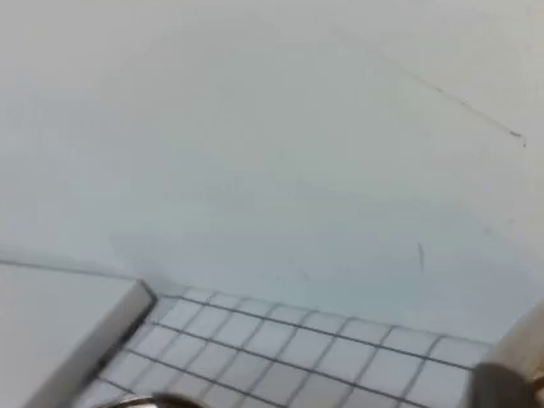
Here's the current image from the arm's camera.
Operator: Camera distance of the point at (394,265)? In cm, please.
Robot: 60.7
Operator: Depth of the point at (248,54) from the viewer? In cm, please.
Robot: 53.3
Operator: So how far is the point at (291,4) from the point at (0,238)? In cm, please.
Robot: 76.6
Operator: Pick the farther one: the point at (69,279) or the point at (3,115).
Robot: point at (69,279)
Operator: At what distance from the camera does the point at (291,4) appear? In cm, please.
Robot: 47.5
Operator: Distance of the point at (0,238) from the lens? In cm, please.
Robot: 110.9
Operator: Tell me the distance between the camera and the point at (474,140). In cm, please.
Robot: 46.3
